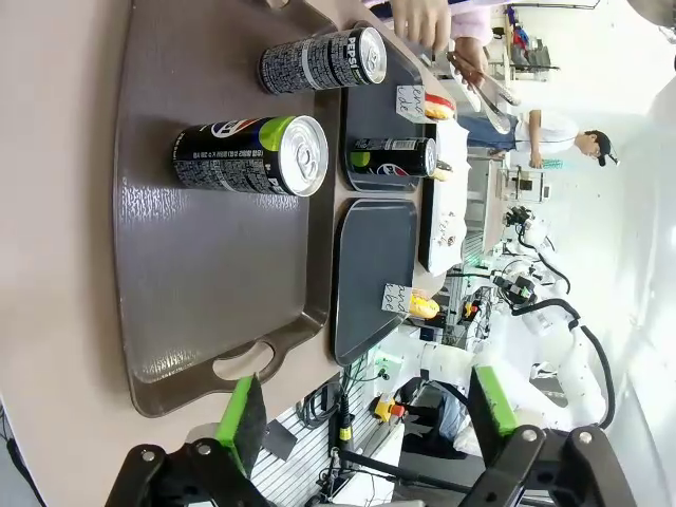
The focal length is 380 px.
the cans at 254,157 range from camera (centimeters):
22.4
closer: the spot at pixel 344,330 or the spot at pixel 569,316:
spot at pixel 344,330
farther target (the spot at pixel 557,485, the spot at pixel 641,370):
spot at pixel 641,370
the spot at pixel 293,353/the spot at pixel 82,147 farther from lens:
spot at pixel 293,353
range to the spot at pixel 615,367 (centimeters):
356.9
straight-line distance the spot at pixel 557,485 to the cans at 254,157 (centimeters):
21.9
